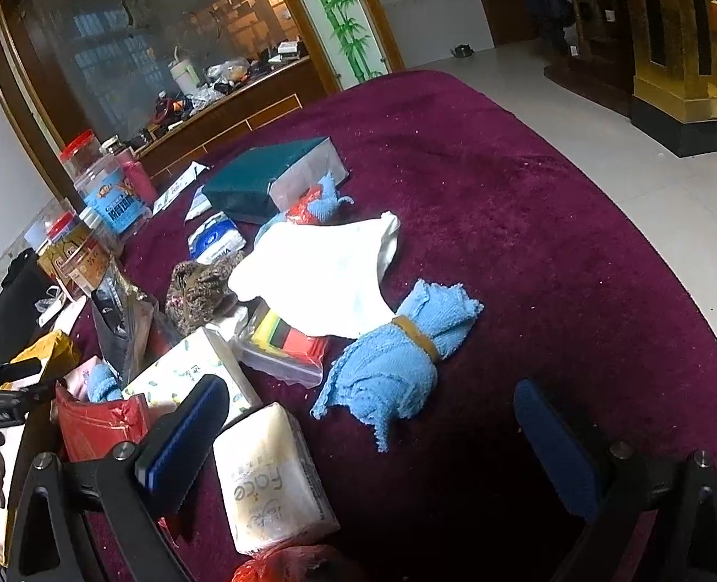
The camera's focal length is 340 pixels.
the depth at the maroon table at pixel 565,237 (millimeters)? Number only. 172
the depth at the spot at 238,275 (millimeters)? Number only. 194
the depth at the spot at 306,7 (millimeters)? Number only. 898
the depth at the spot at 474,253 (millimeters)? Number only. 195
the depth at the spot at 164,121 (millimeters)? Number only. 1080
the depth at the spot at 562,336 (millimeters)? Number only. 137
